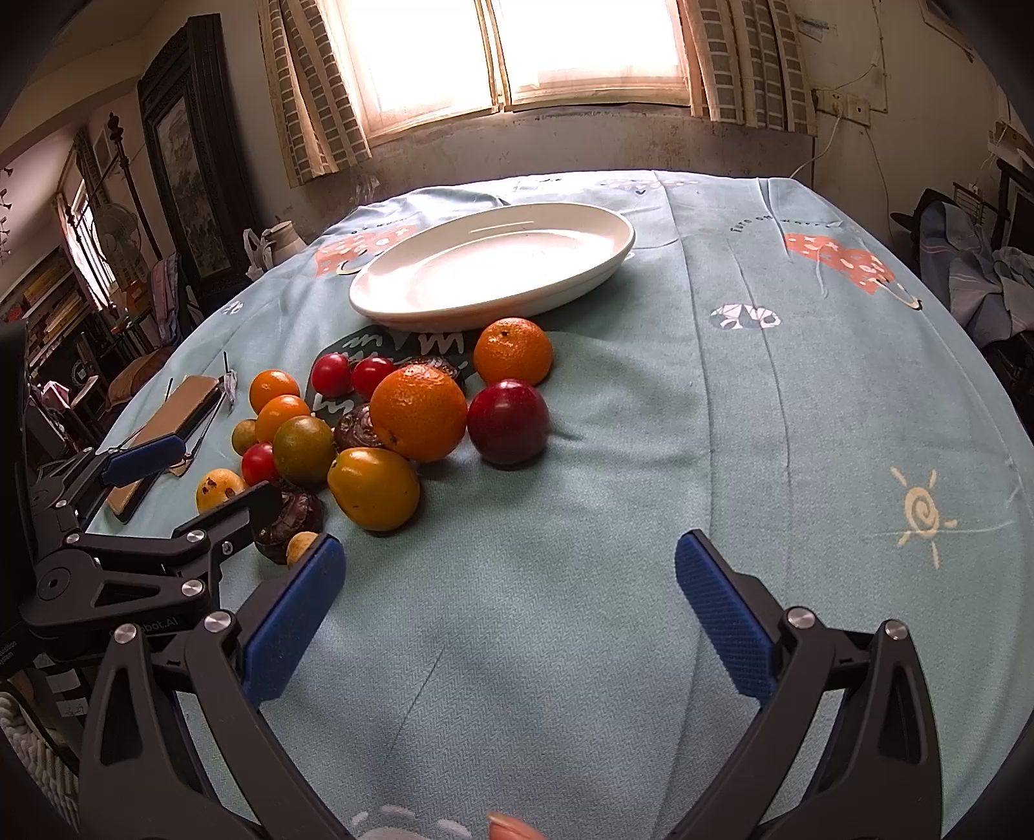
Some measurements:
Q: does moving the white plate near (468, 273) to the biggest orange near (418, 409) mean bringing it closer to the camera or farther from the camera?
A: closer
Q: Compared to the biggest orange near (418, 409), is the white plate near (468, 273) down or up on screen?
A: up
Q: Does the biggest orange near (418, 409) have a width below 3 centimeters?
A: No.
